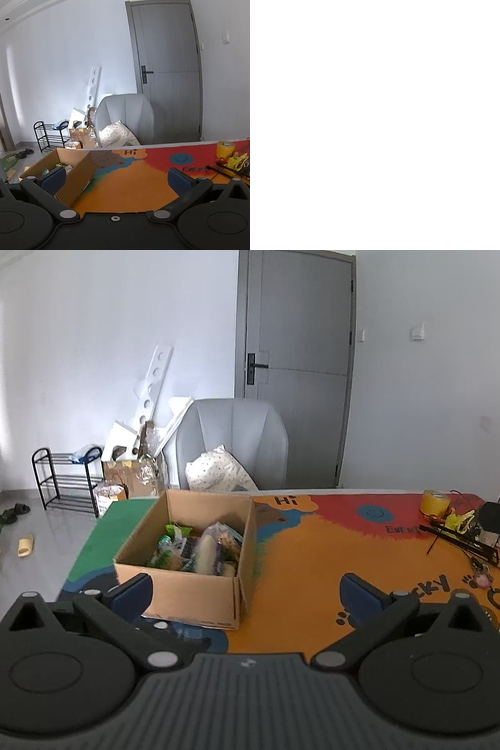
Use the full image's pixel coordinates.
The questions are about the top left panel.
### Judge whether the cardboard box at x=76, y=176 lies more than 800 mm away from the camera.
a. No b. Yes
a

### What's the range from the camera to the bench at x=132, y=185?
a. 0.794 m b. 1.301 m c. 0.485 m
c

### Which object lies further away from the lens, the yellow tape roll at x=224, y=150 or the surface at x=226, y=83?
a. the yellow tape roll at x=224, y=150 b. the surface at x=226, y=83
b

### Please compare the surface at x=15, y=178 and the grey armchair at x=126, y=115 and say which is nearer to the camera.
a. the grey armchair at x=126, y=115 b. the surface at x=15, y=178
a

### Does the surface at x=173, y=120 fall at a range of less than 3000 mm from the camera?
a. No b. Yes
b

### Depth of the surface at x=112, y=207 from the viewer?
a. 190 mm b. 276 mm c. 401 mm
c

